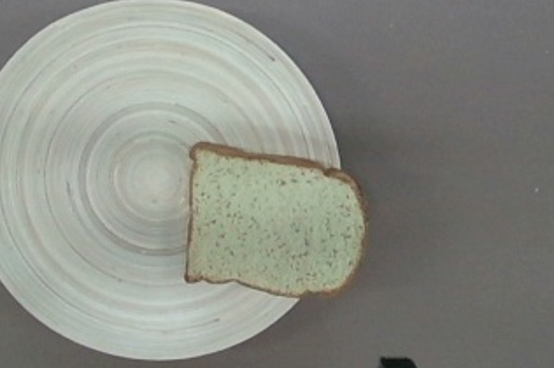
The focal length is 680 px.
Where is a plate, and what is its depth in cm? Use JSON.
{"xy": [90, 120], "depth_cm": 55.3}
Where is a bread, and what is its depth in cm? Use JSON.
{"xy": [277, 221], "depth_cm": 52.9}
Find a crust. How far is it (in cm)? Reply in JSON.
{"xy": [204, 146], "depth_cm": 54.7}
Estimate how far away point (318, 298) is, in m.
0.596
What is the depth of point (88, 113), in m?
0.552
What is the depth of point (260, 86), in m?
0.531
